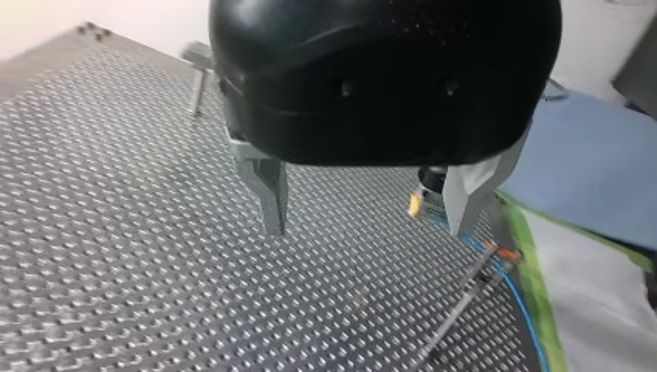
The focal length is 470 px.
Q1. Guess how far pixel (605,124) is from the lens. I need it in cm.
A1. 117.9 cm.

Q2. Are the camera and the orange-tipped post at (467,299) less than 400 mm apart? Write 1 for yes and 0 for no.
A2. 0

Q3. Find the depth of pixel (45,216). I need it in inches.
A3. 19.0 in.

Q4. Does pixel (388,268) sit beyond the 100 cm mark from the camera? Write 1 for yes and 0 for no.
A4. 0

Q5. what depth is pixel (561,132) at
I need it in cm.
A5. 112.2 cm.

